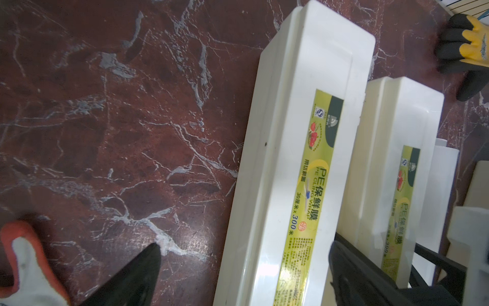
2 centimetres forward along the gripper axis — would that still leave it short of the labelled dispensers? yes
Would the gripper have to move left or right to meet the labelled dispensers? right
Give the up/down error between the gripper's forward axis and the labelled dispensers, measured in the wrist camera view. 0.3 centimetres up
